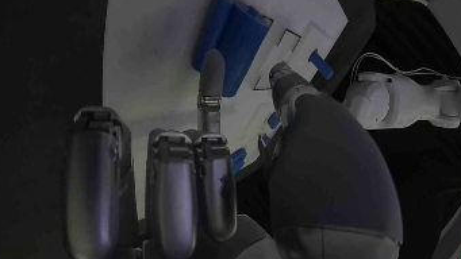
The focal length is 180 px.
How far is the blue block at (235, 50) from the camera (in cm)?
12.8
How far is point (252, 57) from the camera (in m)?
0.137
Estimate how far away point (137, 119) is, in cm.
14.4
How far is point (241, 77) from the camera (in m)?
0.147
